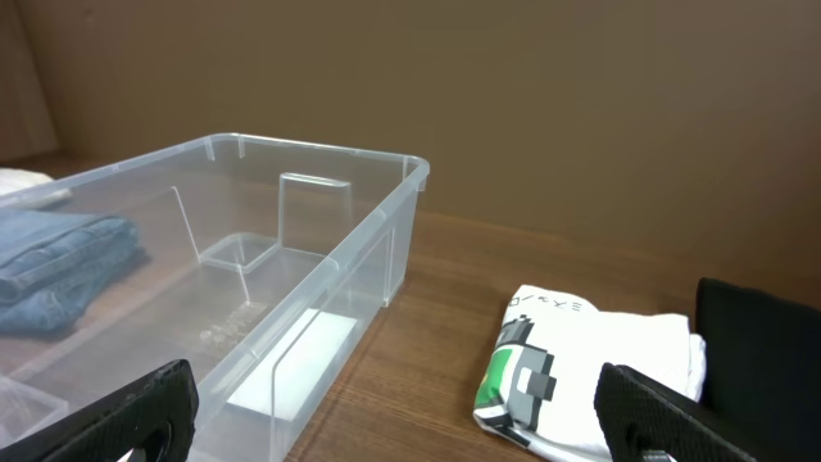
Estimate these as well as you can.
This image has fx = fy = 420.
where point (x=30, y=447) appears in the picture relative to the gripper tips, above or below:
below
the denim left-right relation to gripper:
left
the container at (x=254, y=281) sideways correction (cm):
17 left
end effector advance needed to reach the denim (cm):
24
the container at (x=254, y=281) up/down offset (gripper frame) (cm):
17 down
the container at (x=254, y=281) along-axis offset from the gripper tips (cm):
31
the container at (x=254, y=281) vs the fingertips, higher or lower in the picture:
higher
